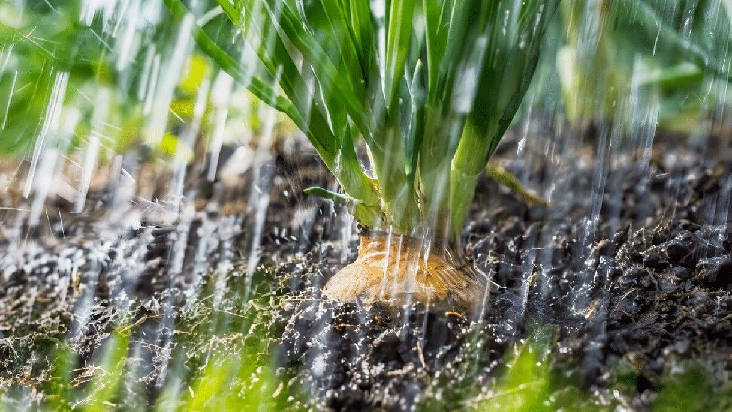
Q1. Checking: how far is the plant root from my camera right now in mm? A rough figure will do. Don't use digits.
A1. two hundred ninety millimetres

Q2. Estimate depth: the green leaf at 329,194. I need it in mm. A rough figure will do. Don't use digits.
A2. two hundred seventy-nine millimetres

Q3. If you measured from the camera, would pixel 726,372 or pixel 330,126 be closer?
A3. pixel 726,372

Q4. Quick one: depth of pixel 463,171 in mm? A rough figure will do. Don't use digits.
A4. two hundred ninety-five millimetres

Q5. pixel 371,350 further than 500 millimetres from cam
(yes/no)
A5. no

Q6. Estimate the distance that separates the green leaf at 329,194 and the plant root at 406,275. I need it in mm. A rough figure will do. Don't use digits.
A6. fifty-two millimetres

